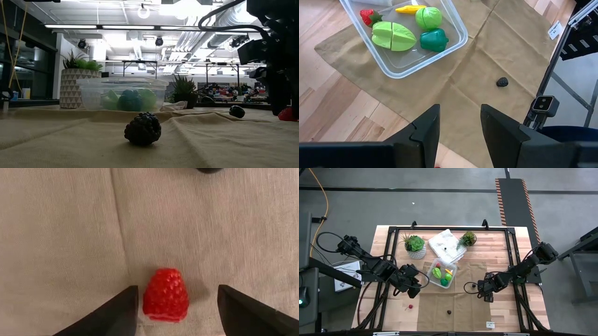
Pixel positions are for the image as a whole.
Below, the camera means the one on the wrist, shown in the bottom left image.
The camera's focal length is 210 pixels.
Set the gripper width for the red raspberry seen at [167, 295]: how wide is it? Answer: 0.9 inches
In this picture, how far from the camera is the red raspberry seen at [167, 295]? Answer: 4.1 inches
